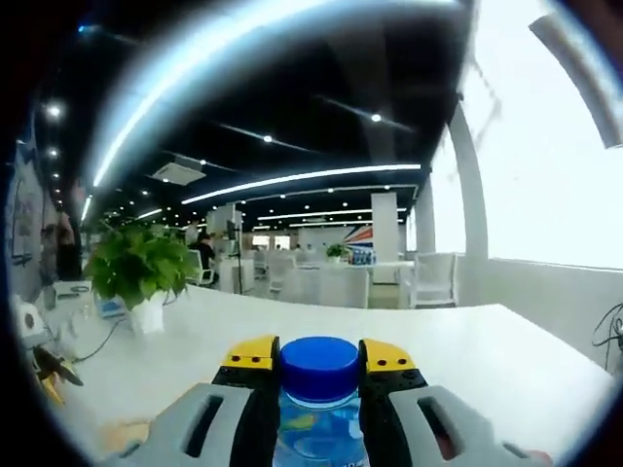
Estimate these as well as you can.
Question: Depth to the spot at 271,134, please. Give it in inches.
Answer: 111

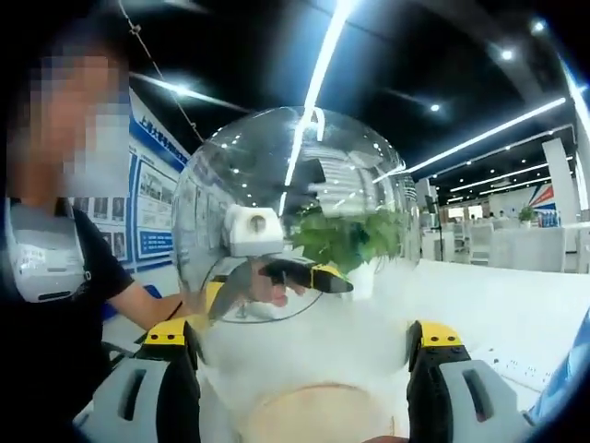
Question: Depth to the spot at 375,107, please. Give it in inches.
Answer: 95

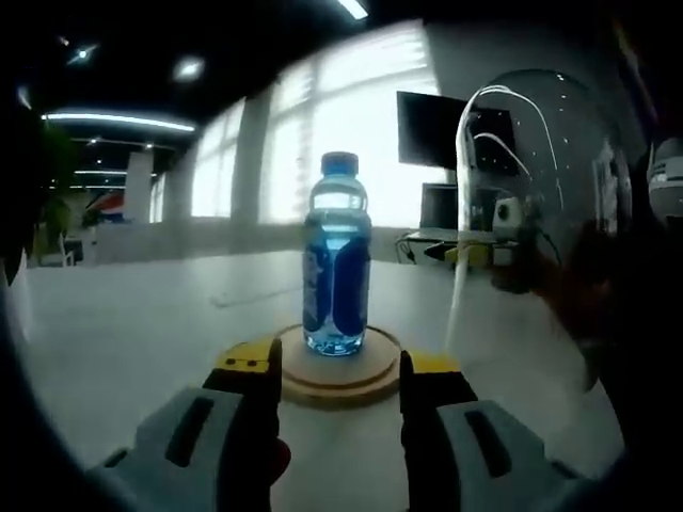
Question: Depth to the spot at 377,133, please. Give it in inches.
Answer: 57

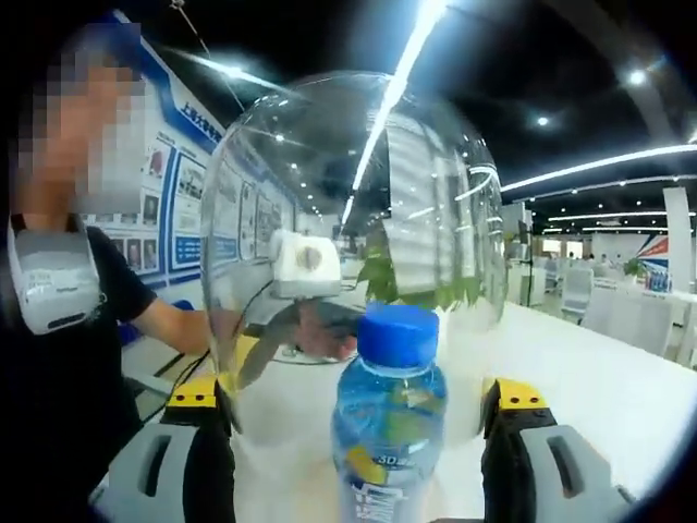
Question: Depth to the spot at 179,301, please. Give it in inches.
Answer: 65

